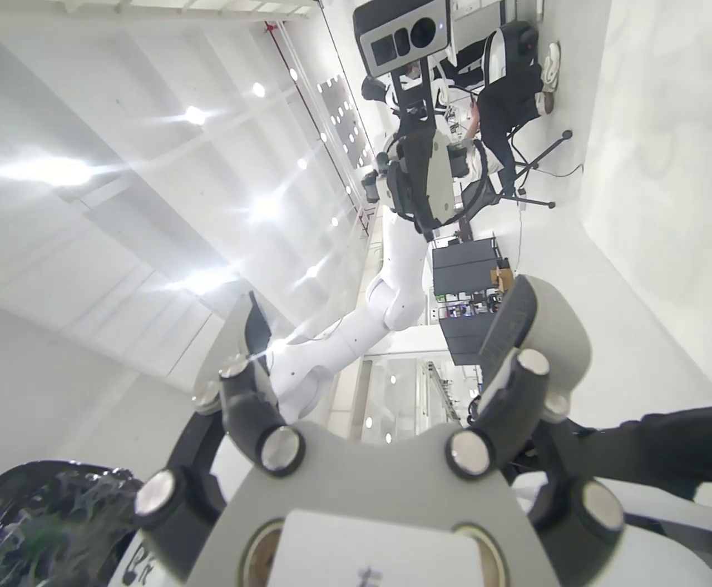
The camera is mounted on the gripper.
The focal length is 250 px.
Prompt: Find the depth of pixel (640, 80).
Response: 22.5 cm

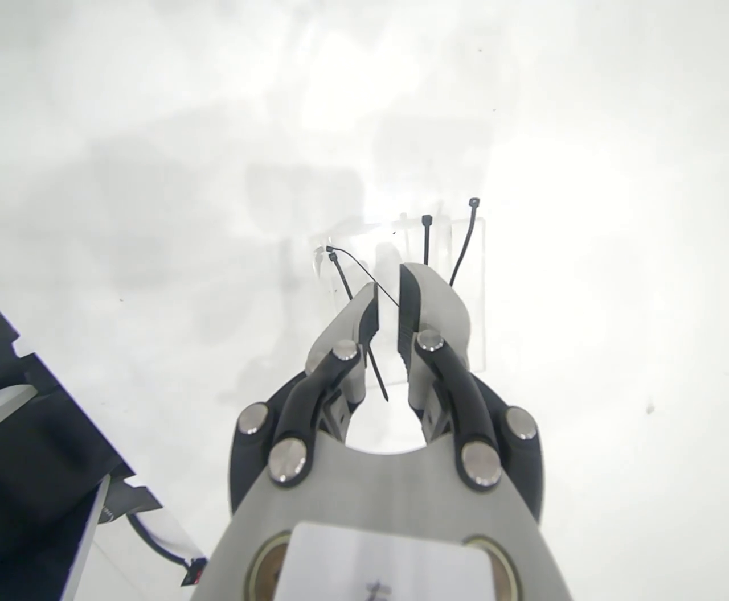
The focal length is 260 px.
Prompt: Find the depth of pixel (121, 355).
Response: 16.6 cm

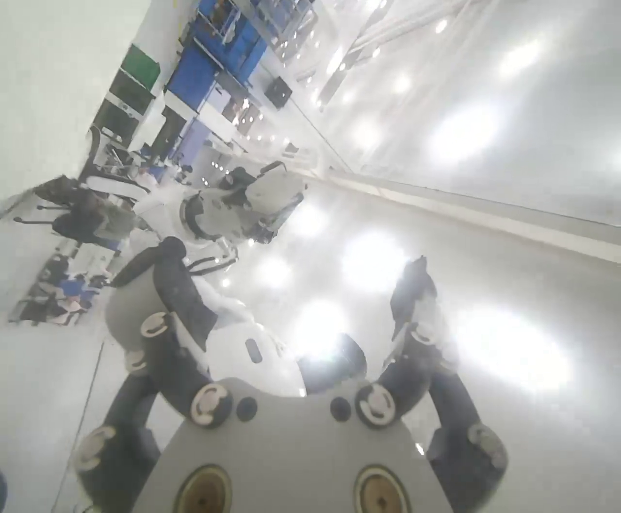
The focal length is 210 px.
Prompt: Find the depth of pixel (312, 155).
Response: 584.1 cm

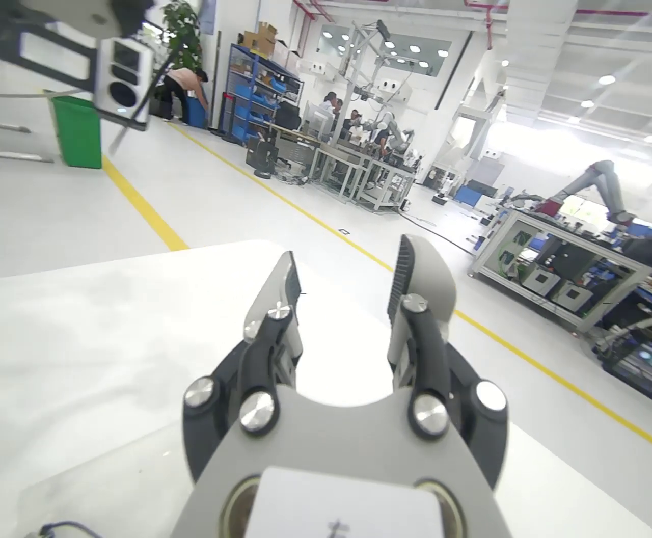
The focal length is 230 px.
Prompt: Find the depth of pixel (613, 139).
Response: 480.1 cm

